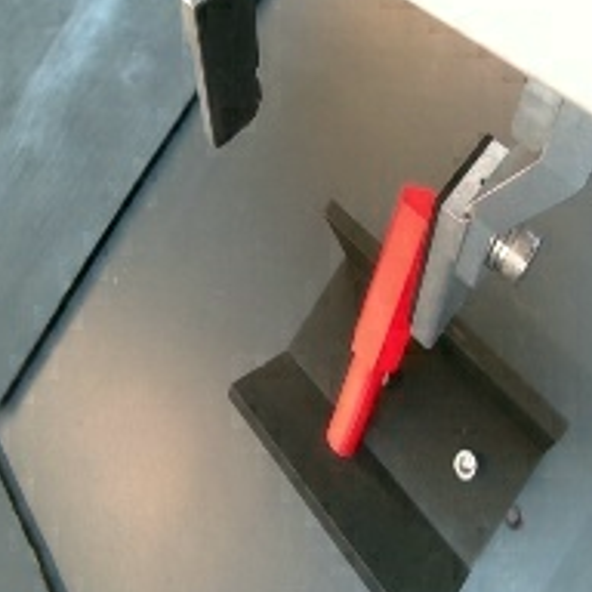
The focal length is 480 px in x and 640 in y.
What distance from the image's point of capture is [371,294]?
191 millimetres

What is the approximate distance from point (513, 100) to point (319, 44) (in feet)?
0.398

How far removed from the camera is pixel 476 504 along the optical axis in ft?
0.703

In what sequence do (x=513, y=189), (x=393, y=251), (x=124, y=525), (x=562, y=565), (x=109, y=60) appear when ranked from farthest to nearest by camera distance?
(x=109, y=60), (x=124, y=525), (x=562, y=565), (x=393, y=251), (x=513, y=189)

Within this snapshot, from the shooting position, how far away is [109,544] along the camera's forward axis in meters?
0.283

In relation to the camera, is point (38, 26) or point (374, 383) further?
point (38, 26)

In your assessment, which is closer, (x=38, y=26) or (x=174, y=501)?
(x=174, y=501)

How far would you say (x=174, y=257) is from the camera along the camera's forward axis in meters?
0.312

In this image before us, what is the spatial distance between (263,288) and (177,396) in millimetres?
72

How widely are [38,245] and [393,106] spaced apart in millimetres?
238

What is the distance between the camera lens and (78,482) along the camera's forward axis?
0.300 m

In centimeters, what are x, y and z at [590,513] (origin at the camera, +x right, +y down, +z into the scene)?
(12.7, 7.0, 20.4)

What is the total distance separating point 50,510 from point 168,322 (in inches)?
4.63

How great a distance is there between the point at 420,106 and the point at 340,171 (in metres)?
0.053

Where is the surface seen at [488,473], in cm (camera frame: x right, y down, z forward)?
(8.7, 6.0, 21.5)

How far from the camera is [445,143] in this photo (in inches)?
10.38

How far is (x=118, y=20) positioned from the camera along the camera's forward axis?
12.23 inches

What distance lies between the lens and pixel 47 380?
0.327 metres

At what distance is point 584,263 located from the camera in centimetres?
22.6

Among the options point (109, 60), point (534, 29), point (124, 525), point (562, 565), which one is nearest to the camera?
point (534, 29)

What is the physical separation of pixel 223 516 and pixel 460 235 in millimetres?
204

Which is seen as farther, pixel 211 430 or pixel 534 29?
pixel 211 430

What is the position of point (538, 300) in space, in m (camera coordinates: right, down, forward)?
(0.116, 0.002, 0.230)
